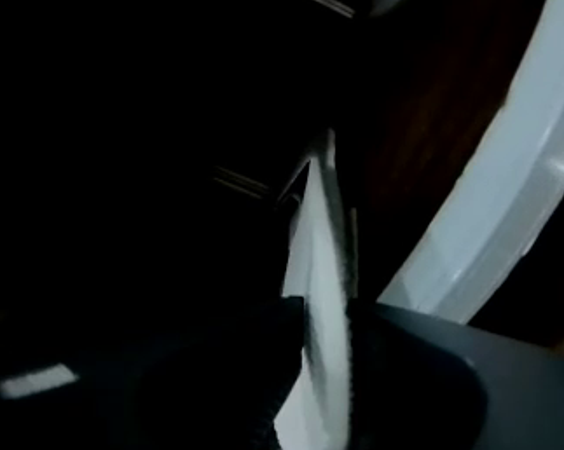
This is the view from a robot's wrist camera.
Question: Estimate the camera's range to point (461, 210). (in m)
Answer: 0.08 metres.

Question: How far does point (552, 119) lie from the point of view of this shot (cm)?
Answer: 5 centimetres.

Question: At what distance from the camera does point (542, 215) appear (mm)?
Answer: 60 millimetres.

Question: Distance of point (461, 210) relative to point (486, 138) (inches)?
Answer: 1 inch.

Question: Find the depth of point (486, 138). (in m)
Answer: 0.07 metres.

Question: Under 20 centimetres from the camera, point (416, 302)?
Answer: Yes.

